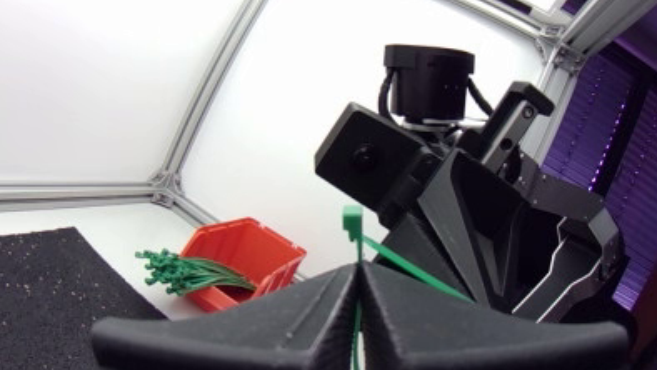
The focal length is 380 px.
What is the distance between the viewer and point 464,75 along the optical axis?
24.5cm

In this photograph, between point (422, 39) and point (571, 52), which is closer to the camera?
point (571, 52)

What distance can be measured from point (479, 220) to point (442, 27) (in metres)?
0.727

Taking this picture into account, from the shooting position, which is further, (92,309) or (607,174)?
(607,174)

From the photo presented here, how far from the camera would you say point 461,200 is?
0.148 meters

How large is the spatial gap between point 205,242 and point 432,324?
60.7 centimetres

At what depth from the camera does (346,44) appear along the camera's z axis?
0.820m

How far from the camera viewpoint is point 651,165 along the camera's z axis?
1.968 metres

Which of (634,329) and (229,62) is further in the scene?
(634,329)

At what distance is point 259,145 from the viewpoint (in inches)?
34.62

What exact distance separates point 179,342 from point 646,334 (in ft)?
8.111

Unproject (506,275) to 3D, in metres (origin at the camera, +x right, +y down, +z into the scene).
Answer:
(0.064, 0.034, 0.124)

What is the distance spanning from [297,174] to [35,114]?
57.2cm

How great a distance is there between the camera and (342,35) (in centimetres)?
82.2

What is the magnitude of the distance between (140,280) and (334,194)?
44.9 centimetres

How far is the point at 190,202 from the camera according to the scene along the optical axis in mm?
916

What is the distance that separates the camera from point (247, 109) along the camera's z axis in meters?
0.886

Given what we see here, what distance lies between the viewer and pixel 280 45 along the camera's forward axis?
0.861 m

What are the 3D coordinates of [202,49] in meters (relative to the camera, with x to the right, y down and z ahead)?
(-0.306, -0.321, 0.831)

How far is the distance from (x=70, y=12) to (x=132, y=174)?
0.441 meters

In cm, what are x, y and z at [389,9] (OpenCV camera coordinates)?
(13.5, -40.4, 79.3)

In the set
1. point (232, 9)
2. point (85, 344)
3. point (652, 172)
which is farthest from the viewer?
point (652, 172)

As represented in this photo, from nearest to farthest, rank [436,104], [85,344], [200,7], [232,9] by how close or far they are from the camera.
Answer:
[436,104]
[85,344]
[200,7]
[232,9]
